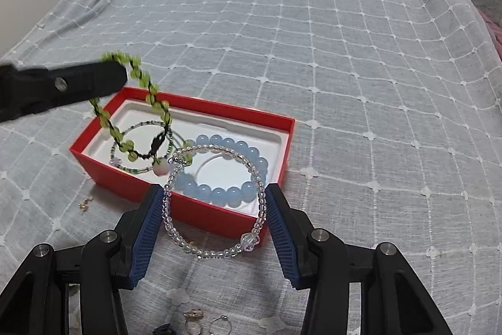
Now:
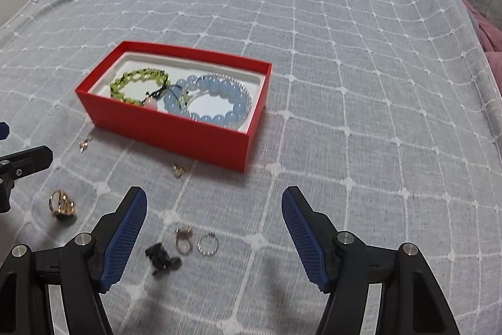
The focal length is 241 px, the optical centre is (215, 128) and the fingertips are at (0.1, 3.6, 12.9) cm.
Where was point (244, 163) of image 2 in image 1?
[262, 237]
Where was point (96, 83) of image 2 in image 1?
[95, 137]
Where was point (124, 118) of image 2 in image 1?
[125, 184]
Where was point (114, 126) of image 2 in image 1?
[116, 189]
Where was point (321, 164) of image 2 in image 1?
[347, 232]
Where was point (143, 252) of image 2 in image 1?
[150, 330]
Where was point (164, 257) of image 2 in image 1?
out of view
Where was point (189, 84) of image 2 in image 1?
[199, 146]
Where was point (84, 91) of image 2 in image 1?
[80, 151]
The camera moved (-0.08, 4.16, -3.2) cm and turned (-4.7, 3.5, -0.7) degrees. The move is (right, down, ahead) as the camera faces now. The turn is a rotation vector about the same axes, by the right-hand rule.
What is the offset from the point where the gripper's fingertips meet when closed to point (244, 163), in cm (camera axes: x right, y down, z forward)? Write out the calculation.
Same point in image 1: (262, 237)
Lens distortion: too large to triangulate
Depth ~ 20.5 cm
Right of the camera = (x - centre x) * depth / focal length = (244 - 215) * 20.5 / 241 = 2.5 cm
Down from the camera = (y - centre y) * depth / focal length = (163 - 128) * 20.5 / 241 = 3.0 cm
Offset = (right, down, depth) - fingertips = (2.5, 3.0, 20.5) - (0.1, 3.6, 12.9) = (2.4, -0.6, 7.6) cm
Would the fingertips close on that exact spot? no
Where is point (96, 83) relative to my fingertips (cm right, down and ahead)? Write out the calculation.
Same point in image 1: (95, 137)
Lens distortion: too large to triangulate
Depth ~ 24.1 cm
Right of the camera ~ -13.3 cm
Down from the camera ~ -5.0 cm
Offset = (right, down, depth) - fingertips = (-13.3, -5.0, 24.1) - (0.1, 3.6, 12.9) = (-13.4, -8.6, 11.2) cm
Would the fingertips close on that exact spot? no
